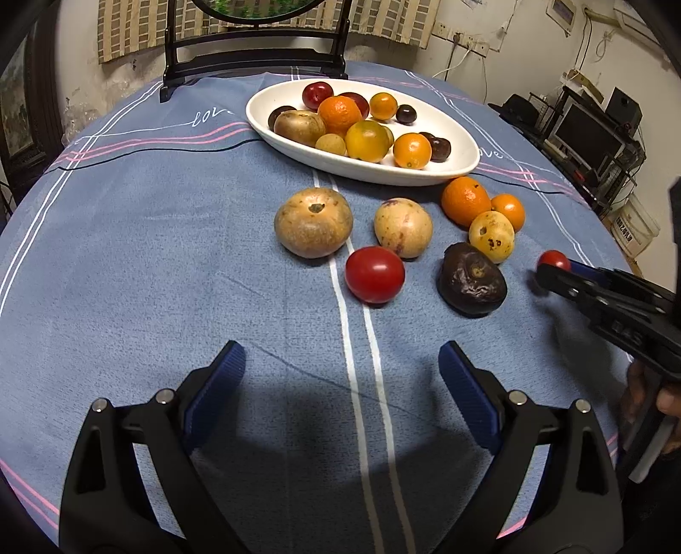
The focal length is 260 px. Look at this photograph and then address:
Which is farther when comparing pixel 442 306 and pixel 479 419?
pixel 442 306

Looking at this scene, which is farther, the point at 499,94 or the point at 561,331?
the point at 499,94

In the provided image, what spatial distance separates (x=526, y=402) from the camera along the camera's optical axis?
6.2 cm

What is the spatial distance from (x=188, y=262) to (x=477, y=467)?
0.20 metres

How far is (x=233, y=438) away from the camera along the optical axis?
0.294 feet

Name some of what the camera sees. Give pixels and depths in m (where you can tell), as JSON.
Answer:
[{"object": "white oval dish", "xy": [464, 163]}, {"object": "dark wrinkled fruit", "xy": [472, 278], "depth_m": 0.137}, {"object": "blue striped cloth", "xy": [170, 256], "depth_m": 0.137}, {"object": "red tomato", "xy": [373, 274], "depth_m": 0.127}]

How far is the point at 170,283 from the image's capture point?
0.416 ft

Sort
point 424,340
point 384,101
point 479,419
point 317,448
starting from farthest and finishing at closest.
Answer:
point 384,101, point 424,340, point 317,448, point 479,419

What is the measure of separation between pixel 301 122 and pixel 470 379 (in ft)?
0.69

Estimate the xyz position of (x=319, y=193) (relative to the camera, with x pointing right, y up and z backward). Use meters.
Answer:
(-0.012, 0.045, -0.148)

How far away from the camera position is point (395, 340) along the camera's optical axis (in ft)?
0.43

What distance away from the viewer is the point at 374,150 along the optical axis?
0.20 m

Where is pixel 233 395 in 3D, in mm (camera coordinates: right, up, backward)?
(-48, -56, -101)

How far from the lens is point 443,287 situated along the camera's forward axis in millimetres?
145

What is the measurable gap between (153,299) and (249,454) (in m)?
0.10

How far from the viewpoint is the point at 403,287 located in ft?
0.50

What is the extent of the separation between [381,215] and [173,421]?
151 millimetres

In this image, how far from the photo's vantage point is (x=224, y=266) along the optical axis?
140mm
